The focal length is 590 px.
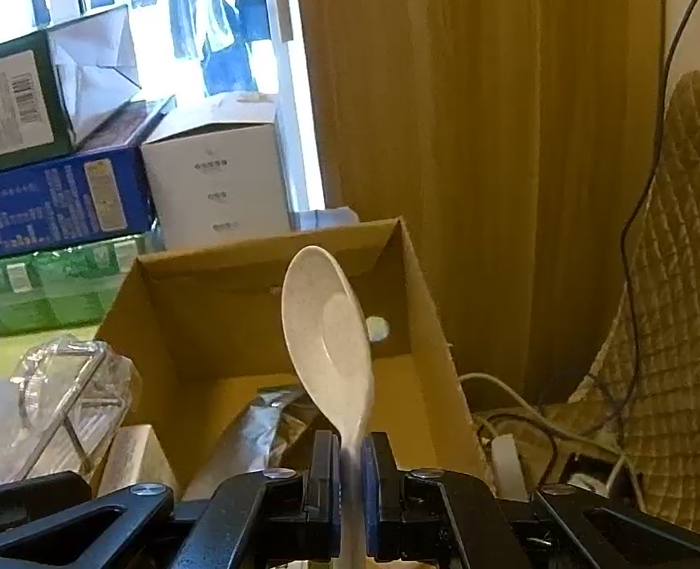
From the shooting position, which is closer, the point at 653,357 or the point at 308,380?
the point at 308,380

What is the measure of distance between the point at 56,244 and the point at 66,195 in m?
0.057

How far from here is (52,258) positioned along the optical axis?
56.1 centimetres

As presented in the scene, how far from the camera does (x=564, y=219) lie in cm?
84.1

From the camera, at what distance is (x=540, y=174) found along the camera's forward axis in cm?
80.0

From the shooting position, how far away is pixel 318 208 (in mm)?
780

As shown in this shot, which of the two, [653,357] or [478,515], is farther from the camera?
[653,357]

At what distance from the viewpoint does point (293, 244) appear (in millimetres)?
444

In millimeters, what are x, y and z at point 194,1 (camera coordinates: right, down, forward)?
(-537, -988, 1877)

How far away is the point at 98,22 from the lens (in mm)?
580

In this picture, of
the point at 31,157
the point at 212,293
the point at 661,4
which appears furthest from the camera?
the point at 661,4

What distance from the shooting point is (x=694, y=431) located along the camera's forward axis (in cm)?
64.3

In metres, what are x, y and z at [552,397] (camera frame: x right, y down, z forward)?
(0.359, 0.199, 1.008)

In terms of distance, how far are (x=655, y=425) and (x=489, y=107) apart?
485mm

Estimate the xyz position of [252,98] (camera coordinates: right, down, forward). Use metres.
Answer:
(-0.104, -0.200, 0.618)

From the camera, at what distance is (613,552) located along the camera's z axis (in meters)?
0.066

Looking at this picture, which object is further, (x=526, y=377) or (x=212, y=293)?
(x=526, y=377)

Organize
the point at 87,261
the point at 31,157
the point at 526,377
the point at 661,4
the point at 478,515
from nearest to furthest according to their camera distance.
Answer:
the point at 478,515 < the point at 31,157 < the point at 87,261 < the point at 661,4 < the point at 526,377

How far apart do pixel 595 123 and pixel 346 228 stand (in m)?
0.510

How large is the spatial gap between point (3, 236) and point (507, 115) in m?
0.624

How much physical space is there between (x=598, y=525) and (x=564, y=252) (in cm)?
84.3

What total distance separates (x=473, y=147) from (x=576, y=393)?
43.4 cm

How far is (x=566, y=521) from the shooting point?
0.077 metres
